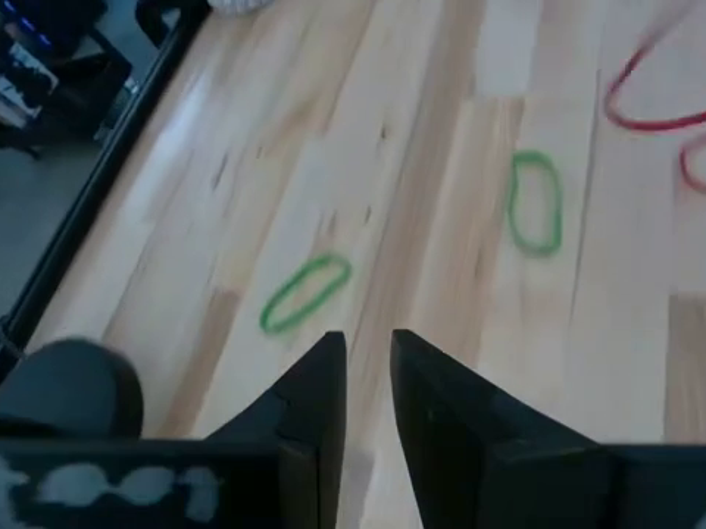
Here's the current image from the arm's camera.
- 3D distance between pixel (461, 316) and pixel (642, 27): 0.241 m
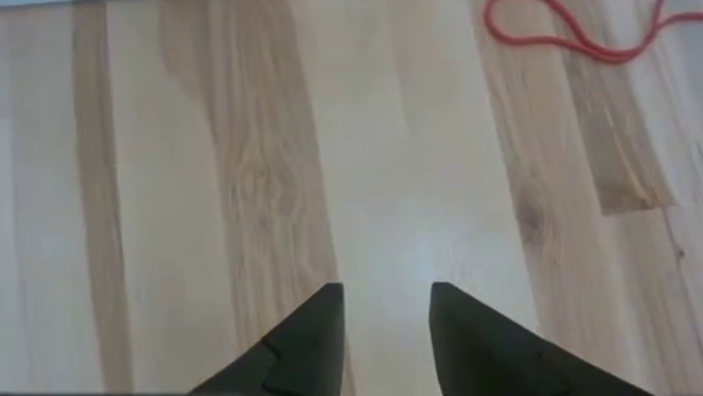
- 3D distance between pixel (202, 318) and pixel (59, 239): 0.070 m
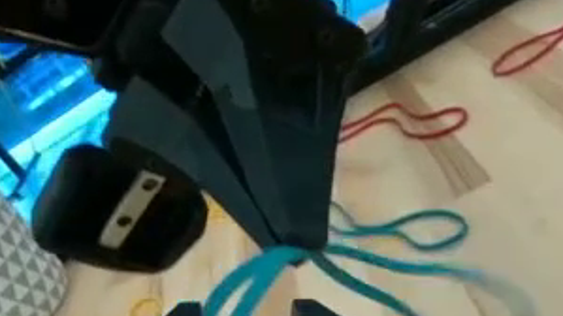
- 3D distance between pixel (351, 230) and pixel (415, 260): 0.065 m
